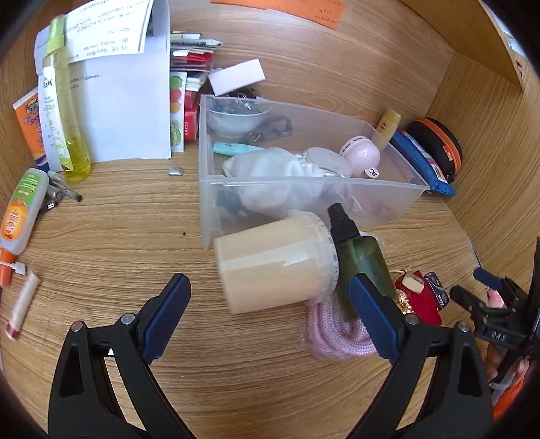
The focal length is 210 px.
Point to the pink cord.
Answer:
[337,338]

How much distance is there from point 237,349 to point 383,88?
492 mm

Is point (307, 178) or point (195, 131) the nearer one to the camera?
point (307, 178)

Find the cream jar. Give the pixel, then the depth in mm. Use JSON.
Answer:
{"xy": [273, 263], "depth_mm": 113}

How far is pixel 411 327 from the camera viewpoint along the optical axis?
58 mm

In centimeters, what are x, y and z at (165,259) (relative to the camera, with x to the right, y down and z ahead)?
(-8.8, 3.4, 15.6)

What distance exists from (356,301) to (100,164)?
0.318 meters

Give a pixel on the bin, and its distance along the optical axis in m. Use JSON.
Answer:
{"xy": [381, 199], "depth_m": 0.190}

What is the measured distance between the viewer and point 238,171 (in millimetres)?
199

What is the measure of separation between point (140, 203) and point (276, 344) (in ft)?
0.600

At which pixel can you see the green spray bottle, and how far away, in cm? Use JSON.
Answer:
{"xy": [362, 257], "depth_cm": 12.7}

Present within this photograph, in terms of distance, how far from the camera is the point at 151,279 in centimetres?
14.1

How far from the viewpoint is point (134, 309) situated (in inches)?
4.78

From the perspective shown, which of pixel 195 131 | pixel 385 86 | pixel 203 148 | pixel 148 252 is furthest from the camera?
pixel 385 86

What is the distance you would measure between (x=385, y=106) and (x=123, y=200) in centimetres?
50.6

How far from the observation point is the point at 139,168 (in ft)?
0.709

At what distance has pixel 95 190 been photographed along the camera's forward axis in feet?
0.584

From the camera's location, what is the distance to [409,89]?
0.323 metres

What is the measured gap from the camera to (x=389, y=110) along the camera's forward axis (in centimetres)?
33.5

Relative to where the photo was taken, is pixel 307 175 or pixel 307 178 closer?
pixel 307 178

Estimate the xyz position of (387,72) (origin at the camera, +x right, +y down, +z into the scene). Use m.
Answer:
(0.239, -0.298, 0.295)
